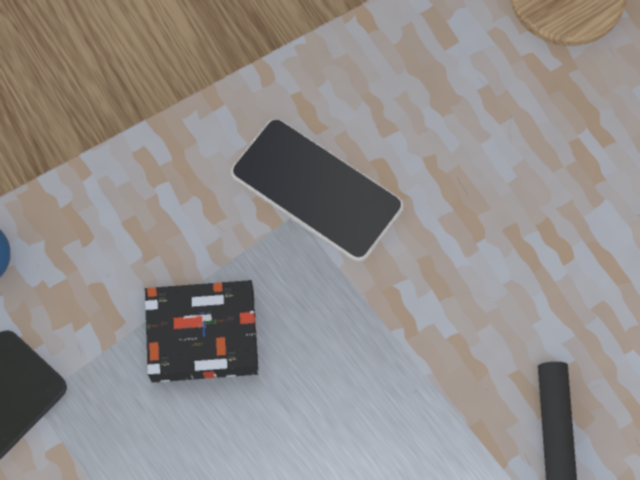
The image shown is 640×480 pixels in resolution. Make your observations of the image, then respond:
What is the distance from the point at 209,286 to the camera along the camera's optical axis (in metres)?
1.200

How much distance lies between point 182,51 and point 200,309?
93.7cm

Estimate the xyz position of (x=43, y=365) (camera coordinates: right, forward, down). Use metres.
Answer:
(-0.229, 1.200, 0.104)

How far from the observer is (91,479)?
1174mm

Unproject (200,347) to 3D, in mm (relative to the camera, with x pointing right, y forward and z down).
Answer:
(-98, 1182, 88)

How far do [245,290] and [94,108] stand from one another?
0.905 meters

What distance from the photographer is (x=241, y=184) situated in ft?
4.127

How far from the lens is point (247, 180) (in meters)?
1.255

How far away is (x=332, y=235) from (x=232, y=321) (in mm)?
118

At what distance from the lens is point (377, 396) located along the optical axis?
3.920 feet

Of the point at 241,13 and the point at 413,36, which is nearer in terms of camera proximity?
the point at 413,36

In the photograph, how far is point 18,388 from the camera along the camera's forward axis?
119.3 cm

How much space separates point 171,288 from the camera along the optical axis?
3.937 ft

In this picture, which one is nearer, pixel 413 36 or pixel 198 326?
pixel 198 326

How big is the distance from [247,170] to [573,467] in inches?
14.72

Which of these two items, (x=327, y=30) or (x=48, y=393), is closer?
(x=48, y=393)

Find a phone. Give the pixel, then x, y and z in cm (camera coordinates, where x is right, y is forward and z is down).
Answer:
(317, 189), at (-0.2, 125.1, -4.4)

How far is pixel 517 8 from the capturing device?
4.280ft
